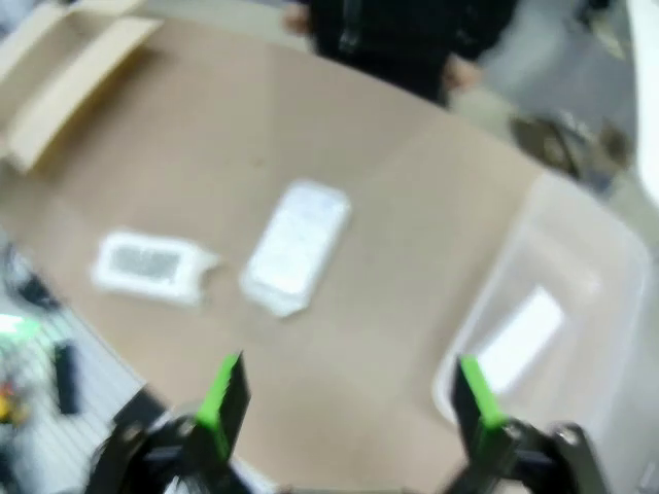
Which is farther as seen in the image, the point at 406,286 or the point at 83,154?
the point at 83,154

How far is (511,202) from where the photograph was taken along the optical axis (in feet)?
1.467

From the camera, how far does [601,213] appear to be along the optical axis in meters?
0.421

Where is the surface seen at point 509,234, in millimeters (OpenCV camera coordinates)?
(237, -32, 436)

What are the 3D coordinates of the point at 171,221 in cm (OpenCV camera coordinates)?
(-20.3, -5.0, 47.9)

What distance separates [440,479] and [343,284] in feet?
0.830

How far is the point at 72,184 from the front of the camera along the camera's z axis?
52.7 cm

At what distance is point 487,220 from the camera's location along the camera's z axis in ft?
1.454

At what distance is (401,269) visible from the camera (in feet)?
1.435

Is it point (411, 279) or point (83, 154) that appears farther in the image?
point (83, 154)

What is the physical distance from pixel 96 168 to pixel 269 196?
0.314 metres

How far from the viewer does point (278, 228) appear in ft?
1.436

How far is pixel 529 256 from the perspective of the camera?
434mm

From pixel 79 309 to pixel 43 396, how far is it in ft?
1.015

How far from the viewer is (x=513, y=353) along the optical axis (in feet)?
1.281

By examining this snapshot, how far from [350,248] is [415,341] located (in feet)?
0.441

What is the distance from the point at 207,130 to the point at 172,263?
0.726ft

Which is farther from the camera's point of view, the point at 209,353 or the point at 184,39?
the point at 184,39

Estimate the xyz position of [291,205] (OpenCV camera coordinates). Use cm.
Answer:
(-3.6, -6.4, 44.5)

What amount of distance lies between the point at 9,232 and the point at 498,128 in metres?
1.555

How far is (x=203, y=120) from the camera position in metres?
0.534
